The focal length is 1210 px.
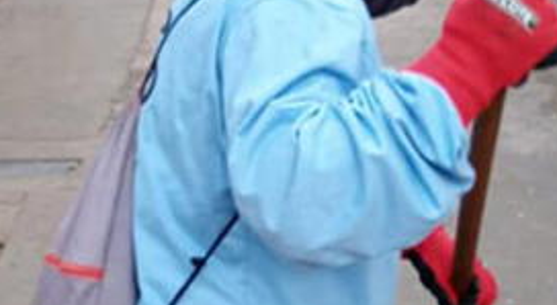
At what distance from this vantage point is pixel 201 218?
165cm

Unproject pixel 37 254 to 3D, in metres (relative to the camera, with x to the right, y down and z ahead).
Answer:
(-0.81, 0.34, 4.07)

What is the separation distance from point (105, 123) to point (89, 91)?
18.9 inches

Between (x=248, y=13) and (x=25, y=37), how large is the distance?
5659mm

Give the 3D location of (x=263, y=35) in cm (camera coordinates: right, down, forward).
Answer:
(-2, -14, 146)

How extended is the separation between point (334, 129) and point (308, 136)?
0.11 feet

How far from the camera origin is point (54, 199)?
451 centimetres

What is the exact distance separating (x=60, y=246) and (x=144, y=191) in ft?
0.61

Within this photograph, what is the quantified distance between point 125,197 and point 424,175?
0.48 meters

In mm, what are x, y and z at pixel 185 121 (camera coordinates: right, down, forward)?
(-124, -41, 1604)

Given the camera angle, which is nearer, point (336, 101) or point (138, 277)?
point (336, 101)

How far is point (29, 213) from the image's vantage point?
14.4ft

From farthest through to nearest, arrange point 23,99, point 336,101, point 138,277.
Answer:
point 23,99 → point 138,277 → point 336,101

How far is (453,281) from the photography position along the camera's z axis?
2.25 m

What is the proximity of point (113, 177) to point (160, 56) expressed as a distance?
21 centimetres

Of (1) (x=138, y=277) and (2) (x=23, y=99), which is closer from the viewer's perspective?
(1) (x=138, y=277)

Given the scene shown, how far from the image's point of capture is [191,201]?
165 centimetres

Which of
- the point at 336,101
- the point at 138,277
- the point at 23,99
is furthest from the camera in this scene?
the point at 23,99

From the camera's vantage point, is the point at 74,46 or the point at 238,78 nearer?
the point at 238,78

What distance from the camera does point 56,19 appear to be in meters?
7.32

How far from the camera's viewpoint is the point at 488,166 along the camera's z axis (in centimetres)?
213

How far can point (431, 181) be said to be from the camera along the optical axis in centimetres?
148

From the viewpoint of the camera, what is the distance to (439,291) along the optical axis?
7.42 feet
